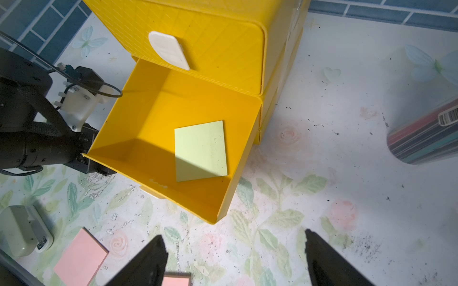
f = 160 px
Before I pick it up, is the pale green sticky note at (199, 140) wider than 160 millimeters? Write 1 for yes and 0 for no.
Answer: 0
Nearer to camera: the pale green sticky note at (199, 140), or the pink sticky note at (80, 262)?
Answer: The pale green sticky note is nearer the lens.
